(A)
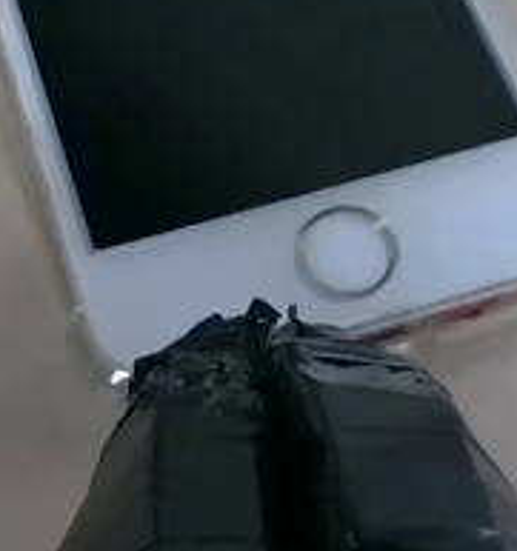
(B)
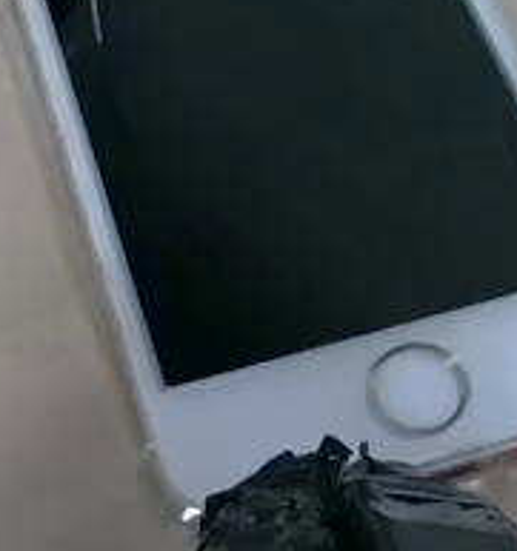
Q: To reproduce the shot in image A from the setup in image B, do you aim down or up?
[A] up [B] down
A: [B]
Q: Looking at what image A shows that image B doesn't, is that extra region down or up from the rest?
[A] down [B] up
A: [A]
